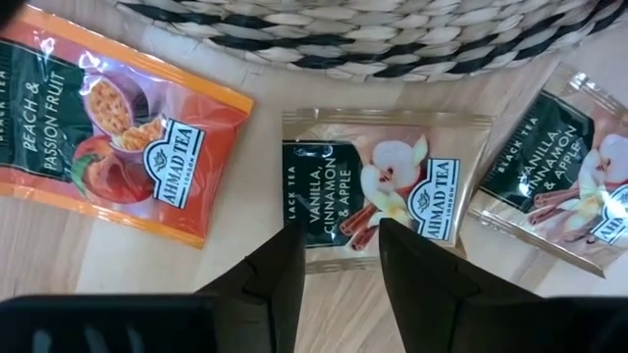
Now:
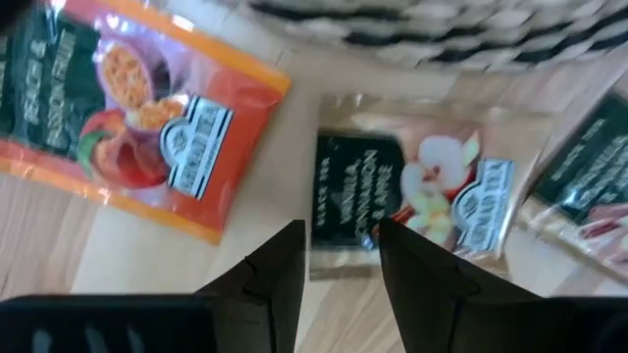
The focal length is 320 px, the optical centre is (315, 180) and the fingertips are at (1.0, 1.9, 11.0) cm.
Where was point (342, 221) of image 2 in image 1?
[311, 220]
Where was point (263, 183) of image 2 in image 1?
[238, 192]
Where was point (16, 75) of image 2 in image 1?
[14, 111]
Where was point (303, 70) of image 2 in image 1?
[265, 90]
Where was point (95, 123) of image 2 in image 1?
[85, 147]
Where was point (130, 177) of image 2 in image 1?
[120, 194]
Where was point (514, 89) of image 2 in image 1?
[455, 95]
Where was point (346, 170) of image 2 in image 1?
[311, 175]
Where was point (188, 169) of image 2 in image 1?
[170, 183]
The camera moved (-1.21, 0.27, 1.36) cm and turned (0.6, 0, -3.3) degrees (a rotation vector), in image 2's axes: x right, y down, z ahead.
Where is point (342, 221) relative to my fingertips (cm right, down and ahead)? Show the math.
In image 1: (311, 220)
Lens distortion: small
With the camera's turn undone = (311, 220) rotated by (-0.6, 0, 3.3) degrees = (309, 223)
Disparity in x = 309 - 342 = -33 px
Pixels from centre = 309 - 315 = -6 px
Depth = (focal length * move right - pixels from centre * move ahead) / disparity = (320 * (-1.21) - (-6) * 1.36) / (-33) = (-387.2 - (-8.16)) / (-33) = -379.04 / (-33) = 11.5 cm
Right of the camera = (x - centre x) * depth / focal length = (342 - 315) * 11.5 / 320 = 1.0 cm
Down from the camera = (y - centre y) * depth / focal length = (221 - 180) * 11.5 / 320 = 1.5 cm
Offset = (right, down, depth) - fingertips = (1.0, 1.5, 11.5) - (1.0, 1.9, 11.0) = (0.0, -0.4, 0.5) cm
Between the fingers? maybe
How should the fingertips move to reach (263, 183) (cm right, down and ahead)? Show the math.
In image 1: (238, 192)
Lens distortion: small
With the camera's turn undone = (238, 192) rotated by (-0.6, 0, 3.3) degrees = (237, 191)
Disparity in x = 237 - 263 = -26 px
Pixels from centre = 237 - 315 = -78 px
Depth = (focal length * move right - pixels from centre * move ahead) / disparity = (320 * (-1.21) - (-78) * 1.36) / (-26) = (-387.2 - (-106.08)) / (-26) = -281.12 / (-26) = 10.8 cm
Right of the camera = (x - centre x) * depth / focal length = (263 - 315) * 10.8 / 320 = -1.8 cm
Down from the camera = (y - centre y) * depth / focal length = (183 - 180) * 10.8 / 320 = 0.1 cm
Offset = (right, down, depth) - fingertips = (-1.8, 0.1, 10.8) - (1.0, 1.9, 11.0) = (-2.8, -1.8, -0.2) cm
Between the fingers? maybe
